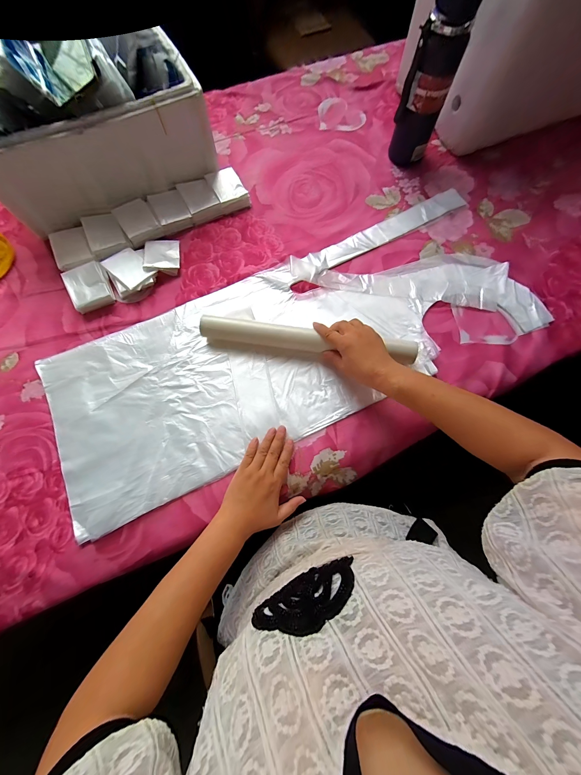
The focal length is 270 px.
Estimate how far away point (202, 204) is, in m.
0.559
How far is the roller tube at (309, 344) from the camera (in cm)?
45.0
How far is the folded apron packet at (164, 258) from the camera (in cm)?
53.3
